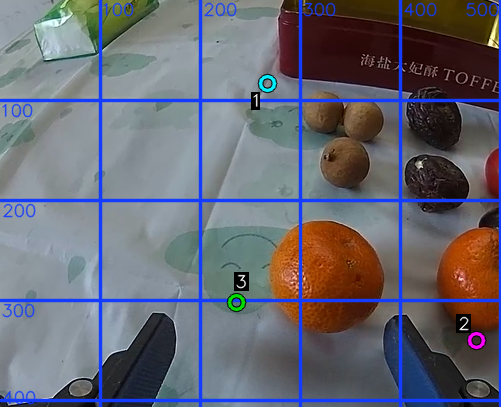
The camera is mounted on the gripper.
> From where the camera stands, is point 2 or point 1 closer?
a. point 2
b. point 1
a
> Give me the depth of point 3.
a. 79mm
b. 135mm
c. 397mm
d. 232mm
b
